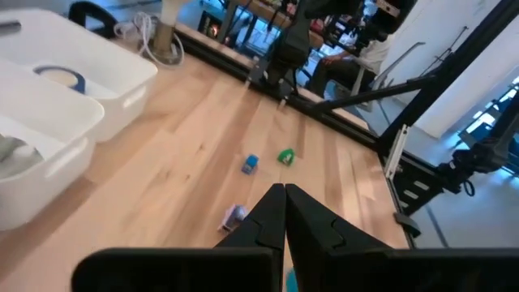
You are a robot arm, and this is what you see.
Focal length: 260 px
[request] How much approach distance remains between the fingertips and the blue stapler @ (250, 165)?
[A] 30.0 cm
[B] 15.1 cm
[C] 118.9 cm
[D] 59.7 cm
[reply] [A]
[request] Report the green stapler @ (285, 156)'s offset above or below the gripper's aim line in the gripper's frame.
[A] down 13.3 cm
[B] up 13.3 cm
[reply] [A]
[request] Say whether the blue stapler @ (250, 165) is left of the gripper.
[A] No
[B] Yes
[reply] [B]
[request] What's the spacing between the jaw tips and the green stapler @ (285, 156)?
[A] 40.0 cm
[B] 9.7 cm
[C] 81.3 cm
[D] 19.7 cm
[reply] [A]
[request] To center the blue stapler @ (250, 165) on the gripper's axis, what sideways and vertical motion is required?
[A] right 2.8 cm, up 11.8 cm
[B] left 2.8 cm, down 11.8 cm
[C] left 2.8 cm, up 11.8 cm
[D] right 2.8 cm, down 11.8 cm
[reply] [B]
